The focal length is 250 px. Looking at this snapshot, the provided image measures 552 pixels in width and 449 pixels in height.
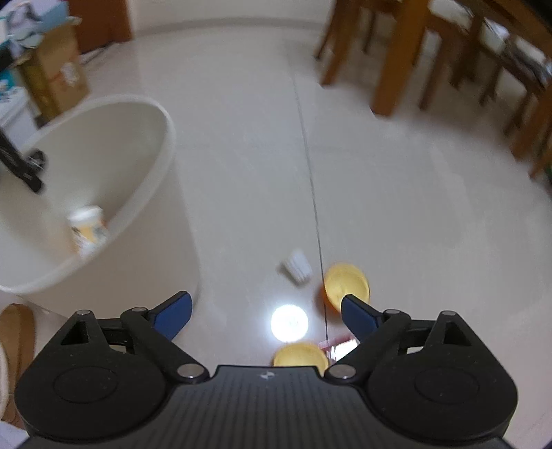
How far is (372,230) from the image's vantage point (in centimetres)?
47.7

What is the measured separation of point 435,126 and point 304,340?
86.5 cm

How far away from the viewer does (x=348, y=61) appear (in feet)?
3.232

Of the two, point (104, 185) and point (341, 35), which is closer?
point (104, 185)

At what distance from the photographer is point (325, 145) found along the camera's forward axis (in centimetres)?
60.5

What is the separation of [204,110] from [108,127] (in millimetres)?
446

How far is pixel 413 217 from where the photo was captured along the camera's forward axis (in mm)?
503

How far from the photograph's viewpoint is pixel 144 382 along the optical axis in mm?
48

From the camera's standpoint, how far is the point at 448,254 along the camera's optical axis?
0.456 meters

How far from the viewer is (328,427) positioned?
39mm

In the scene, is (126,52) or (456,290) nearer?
(456,290)

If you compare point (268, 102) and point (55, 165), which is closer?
point (55, 165)

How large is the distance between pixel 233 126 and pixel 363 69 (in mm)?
787

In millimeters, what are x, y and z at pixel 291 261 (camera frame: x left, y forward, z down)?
(-36, 398, 41)

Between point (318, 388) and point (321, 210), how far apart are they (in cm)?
46.1

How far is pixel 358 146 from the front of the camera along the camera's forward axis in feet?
2.021

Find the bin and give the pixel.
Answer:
[138,193]

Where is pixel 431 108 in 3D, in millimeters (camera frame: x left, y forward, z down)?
(-677, 819, -523)
